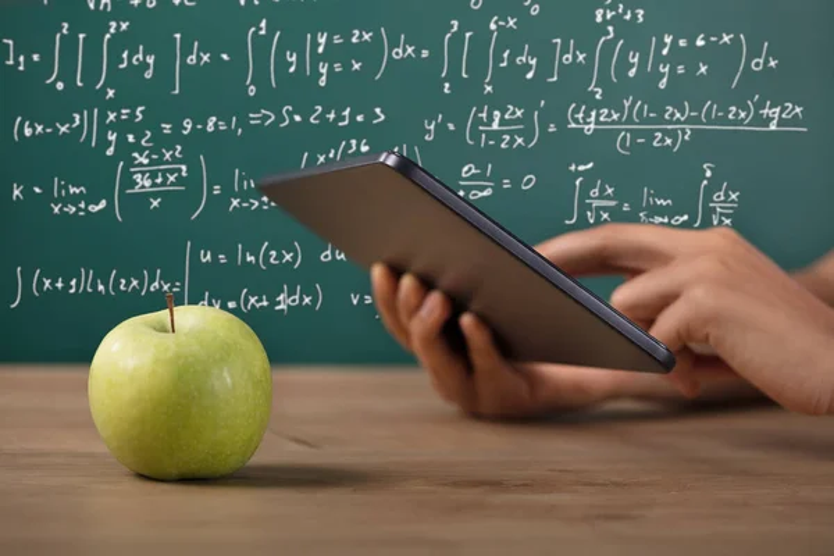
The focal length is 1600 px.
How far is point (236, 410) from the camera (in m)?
0.72
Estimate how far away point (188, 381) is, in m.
0.71
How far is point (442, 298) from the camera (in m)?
0.91
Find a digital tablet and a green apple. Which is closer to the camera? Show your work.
Digital tablet: pixel (462, 260), depth ≈ 79.2 cm
Green apple: pixel (181, 392), depth ≈ 70.5 cm
Compare the depths: 70.5 < 79.2
Answer: green apple
